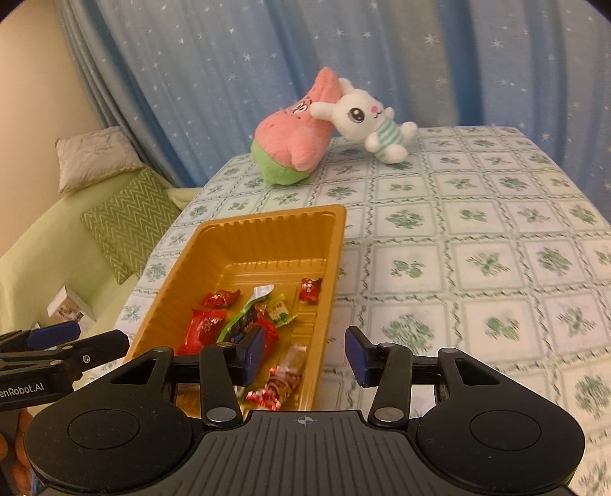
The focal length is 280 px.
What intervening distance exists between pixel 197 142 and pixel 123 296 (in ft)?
2.450

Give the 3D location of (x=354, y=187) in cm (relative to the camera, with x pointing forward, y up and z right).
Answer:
(47.7, 13.3, 8.6)

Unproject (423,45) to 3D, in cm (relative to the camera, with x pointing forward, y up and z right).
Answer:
(46.6, 49.8, 27.1)

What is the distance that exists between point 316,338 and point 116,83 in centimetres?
146.2

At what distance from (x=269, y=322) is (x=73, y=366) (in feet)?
0.645

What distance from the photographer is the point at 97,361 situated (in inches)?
5.34

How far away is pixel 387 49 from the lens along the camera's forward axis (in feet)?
1.885

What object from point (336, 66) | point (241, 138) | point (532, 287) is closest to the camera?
point (532, 287)

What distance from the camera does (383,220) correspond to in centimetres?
39.0

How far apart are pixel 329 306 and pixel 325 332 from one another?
0.025 m

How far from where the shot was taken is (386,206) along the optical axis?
1.349 ft

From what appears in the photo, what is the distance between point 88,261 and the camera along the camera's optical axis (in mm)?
1026

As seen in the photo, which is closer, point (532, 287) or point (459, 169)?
point (532, 287)

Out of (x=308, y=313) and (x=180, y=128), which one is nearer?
(x=308, y=313)

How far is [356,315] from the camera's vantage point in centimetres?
30.0

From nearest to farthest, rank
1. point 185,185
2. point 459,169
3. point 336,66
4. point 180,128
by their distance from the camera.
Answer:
point 459,169, point 336,66, point 180,128, point 185,185

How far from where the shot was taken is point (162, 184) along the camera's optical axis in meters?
1.247

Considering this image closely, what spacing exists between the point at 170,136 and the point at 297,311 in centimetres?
123.9

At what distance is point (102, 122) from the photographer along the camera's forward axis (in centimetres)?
117.2

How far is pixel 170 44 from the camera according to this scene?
76.4cm

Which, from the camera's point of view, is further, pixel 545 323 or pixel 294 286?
pixel 294 286

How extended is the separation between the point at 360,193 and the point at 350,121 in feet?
0.427

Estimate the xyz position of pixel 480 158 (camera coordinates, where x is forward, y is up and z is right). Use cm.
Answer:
(44.6, 20.2, 33.7)
